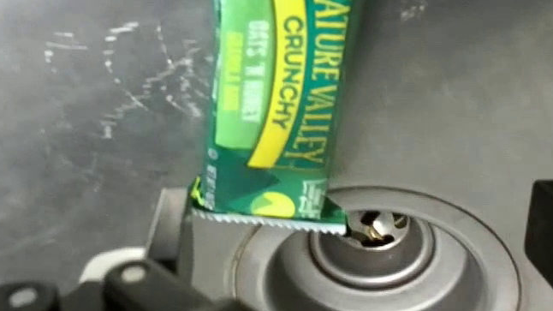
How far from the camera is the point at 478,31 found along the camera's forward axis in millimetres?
188

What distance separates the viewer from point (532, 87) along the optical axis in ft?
0.65

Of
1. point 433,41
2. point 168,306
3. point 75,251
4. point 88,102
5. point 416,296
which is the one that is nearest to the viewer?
point 168,306

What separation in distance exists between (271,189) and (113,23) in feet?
0.24

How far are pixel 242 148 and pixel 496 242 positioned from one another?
4.16 inches

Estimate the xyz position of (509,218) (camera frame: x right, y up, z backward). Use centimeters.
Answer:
(8.3, -2.2, -22.8)

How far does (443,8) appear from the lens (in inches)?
7.29

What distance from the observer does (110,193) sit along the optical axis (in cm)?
23.6

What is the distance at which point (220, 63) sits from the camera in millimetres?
180

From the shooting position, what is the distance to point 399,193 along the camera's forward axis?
22.8 cm

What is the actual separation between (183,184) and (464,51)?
10.9cm

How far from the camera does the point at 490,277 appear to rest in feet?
0.81

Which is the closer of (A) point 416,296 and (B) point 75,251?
(B) point 75,251

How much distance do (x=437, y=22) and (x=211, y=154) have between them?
79 millimetres

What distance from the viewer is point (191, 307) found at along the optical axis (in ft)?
0.33

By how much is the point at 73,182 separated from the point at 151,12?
79mm

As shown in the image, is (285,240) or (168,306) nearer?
(168,306)

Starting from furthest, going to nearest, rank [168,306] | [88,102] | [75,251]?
[75,251] > [88,102] > [168,306]

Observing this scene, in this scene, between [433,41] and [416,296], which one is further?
[416,296]

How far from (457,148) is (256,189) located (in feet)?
0.23

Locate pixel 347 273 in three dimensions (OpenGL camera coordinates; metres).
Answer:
(0.033, -0.055, -0.298)

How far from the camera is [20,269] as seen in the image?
26.2cm

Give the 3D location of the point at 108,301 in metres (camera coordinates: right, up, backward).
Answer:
(-0.030, -0.026, -0.111)
